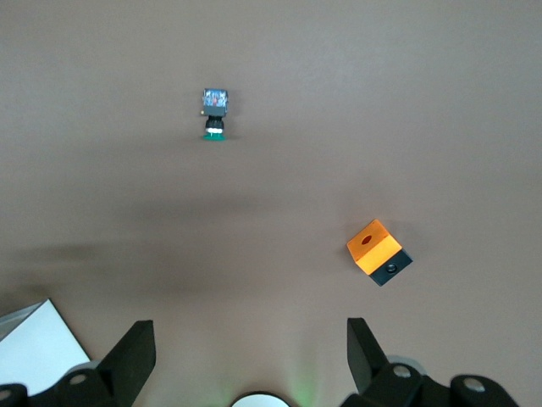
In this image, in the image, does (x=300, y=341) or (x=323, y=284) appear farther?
(x=300, y=341)

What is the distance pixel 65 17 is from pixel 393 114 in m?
0.530

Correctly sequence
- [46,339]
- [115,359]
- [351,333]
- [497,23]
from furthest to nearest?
[46,339]
[497,23]
[351,333]
[115,359]

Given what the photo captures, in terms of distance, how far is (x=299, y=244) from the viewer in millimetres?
608

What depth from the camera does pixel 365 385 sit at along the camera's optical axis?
122mm

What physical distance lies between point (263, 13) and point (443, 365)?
0.761 meters

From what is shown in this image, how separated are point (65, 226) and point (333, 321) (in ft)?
1.786

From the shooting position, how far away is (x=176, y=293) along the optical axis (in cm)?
64.2

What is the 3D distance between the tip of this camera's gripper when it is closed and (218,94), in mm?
416

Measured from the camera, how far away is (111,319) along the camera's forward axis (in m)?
0.661

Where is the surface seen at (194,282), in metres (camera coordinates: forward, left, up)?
(0.634, 0.153, -0.151)

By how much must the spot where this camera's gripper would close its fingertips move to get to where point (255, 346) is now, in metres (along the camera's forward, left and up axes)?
(0.518, 0.026, -0.235)

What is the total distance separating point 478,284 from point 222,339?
52.0 centimetres

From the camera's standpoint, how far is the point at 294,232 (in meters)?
0.600

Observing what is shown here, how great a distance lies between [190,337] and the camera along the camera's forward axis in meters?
0.674

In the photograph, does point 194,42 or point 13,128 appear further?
point 13,128

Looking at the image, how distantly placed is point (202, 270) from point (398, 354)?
1.463 ft

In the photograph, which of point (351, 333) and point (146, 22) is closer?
point (351, 333)

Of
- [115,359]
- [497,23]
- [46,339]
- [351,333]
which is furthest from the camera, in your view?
[46,339]

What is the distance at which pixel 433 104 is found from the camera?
0.527 meters

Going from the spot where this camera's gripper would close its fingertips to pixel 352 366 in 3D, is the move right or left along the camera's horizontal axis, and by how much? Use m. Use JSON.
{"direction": "right", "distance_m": 0.045}

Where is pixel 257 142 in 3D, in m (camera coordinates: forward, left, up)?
(0.549, 0.025, 0.105)

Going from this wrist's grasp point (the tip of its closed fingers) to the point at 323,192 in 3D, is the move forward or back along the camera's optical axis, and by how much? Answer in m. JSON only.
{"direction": "forward", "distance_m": 0.412}

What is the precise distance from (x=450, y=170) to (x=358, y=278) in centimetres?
25.4

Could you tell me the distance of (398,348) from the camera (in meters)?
0.680

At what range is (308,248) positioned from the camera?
0.609 metres

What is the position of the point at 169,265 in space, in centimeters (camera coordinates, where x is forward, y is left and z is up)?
(62.3, 19.7, -11.6)
